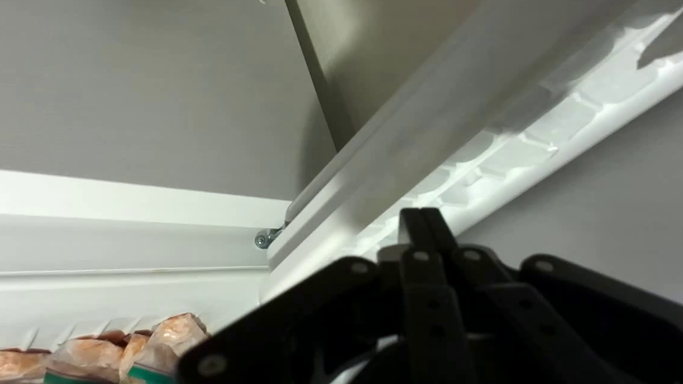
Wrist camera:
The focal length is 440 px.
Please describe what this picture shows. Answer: The picture shows a tilted view of what appears to be an open freezer or refrigerator, with a black gripper in front of a white compartment of pale translucent pieces and several clear bags of orange-pink food at the lower left.
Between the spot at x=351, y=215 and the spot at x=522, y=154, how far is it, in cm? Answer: 10.8 centimetres
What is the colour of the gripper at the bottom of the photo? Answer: Black
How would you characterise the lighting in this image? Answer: The lighting is uneven, with bright white interior surfaces and a gripper that appears very dark.
